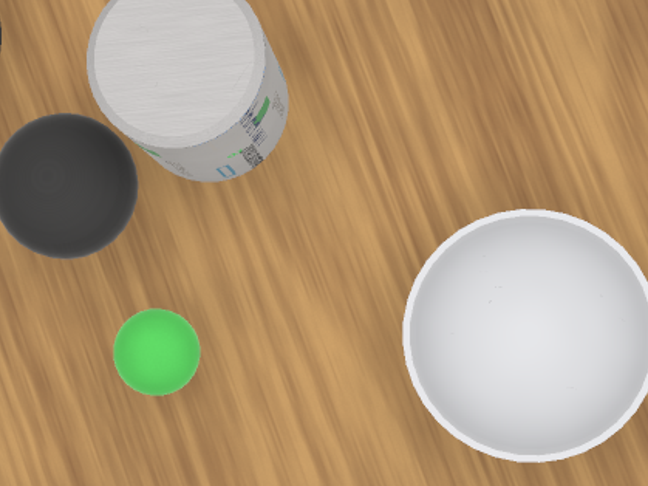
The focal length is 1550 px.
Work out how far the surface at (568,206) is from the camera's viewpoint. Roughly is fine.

It's 722 millimetres away.

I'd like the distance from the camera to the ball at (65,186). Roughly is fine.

Maybe 672 millimetres.

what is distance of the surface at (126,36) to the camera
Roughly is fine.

Maybe 631 millimetres.

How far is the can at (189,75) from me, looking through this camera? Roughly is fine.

Close to 628 millimetres.

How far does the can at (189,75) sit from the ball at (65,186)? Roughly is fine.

roughly 85 millimetres

